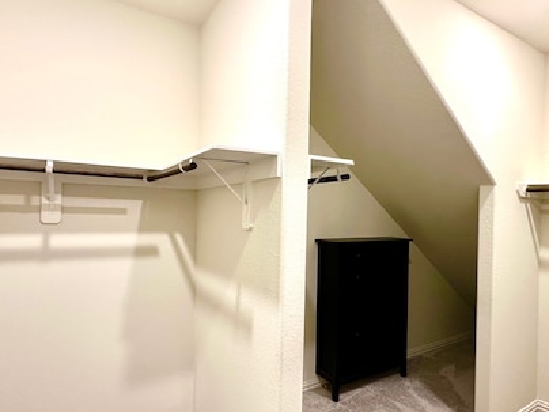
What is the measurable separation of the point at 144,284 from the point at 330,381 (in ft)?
4.61

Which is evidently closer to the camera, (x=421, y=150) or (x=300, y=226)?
(x=300, y=226)

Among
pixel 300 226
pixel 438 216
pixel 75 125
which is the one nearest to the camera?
pixel 300 226

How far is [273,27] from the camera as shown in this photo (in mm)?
1408

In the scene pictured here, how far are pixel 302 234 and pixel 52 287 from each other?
134 cm

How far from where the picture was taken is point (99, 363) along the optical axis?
1972mm

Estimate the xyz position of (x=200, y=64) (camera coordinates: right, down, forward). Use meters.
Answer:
(-0.44, -0.86, 2.24)

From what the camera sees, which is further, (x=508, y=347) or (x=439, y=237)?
(x=439, y=237)

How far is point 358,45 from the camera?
1.84 metres

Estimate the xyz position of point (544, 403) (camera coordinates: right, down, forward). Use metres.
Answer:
(1.83, 1.33, 2.24)

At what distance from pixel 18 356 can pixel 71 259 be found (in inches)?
19.6

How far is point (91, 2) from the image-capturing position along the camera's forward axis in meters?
1.97

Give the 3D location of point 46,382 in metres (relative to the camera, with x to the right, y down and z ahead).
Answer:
(-1.11, 0.88, 1.86)

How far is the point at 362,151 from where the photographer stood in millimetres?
2500

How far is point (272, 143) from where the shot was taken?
54.1 inches

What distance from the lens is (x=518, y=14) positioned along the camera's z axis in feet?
6.20

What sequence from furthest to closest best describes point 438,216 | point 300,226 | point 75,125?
point 438,216 → point 75,125 → point 300,226

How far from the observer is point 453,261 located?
300 cm

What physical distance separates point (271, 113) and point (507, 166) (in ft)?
5.05

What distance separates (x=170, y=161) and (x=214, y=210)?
1.55ft

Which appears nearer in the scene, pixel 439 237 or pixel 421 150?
pixel 421 150

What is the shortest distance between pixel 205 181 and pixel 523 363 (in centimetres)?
231

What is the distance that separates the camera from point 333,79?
218 cm
